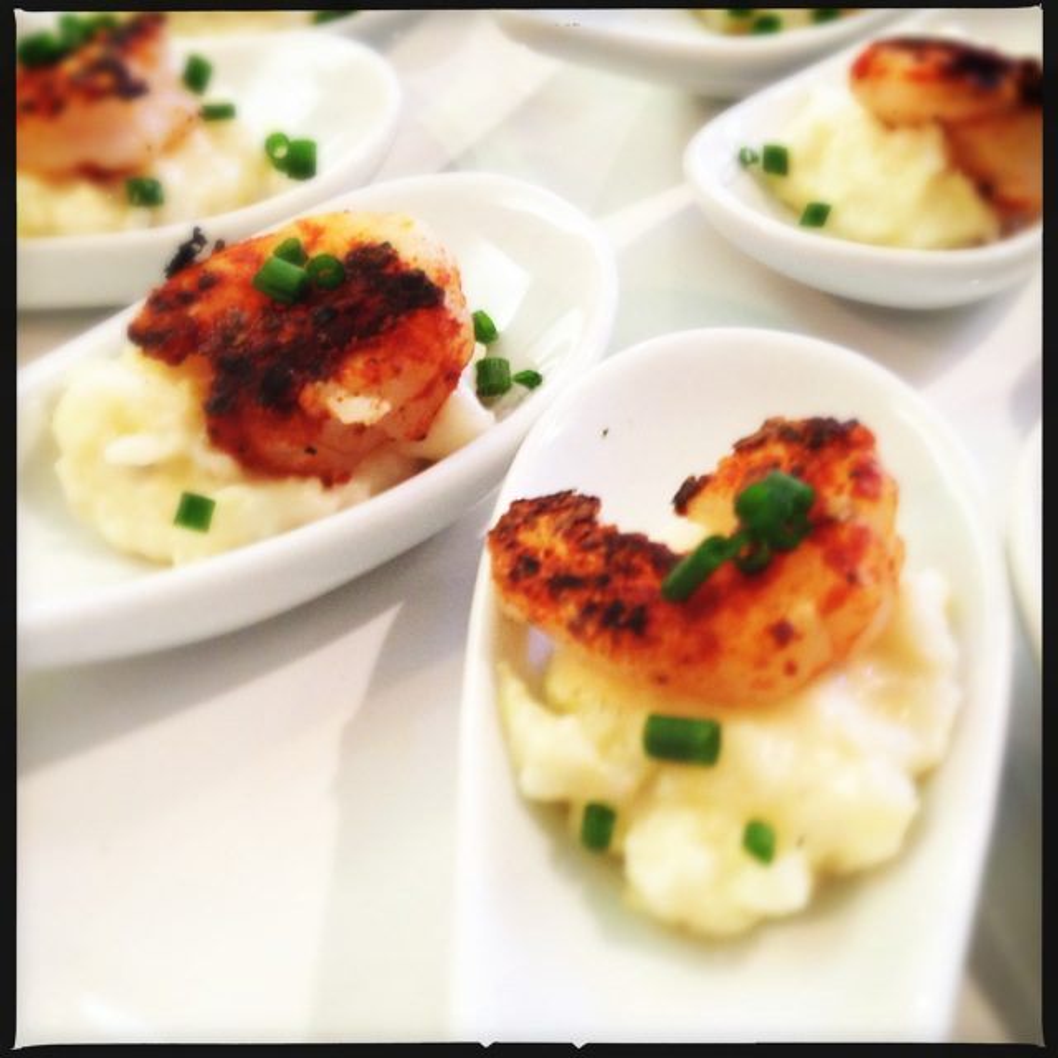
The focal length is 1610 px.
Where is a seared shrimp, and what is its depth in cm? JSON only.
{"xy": [733, 600], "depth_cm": 15.5}
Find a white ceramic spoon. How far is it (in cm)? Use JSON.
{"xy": [681, 45], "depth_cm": 22.4}
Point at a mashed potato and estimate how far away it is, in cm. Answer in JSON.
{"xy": [757, 771], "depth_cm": 15.1}
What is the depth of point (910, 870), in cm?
15.0
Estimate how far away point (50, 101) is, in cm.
20.0
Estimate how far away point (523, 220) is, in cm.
21.3
